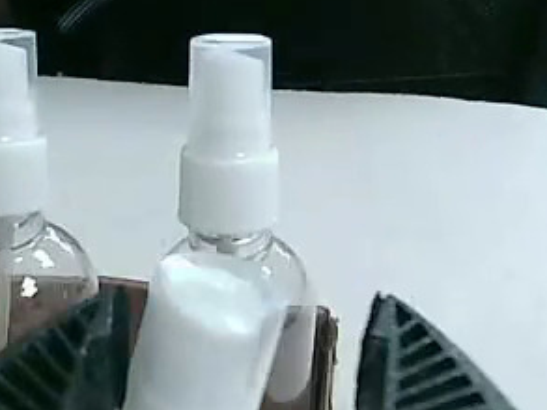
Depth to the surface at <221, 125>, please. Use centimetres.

approximately 17.1 centimetres

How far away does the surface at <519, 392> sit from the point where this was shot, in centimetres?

approximately 29.9 centimetres

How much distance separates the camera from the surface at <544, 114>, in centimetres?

approximately 44.6 centimetres

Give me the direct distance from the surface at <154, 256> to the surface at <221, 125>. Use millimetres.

approximately 194 millimetres

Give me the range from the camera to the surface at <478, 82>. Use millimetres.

approximately 637 millimetres

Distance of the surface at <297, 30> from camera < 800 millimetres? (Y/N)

Y

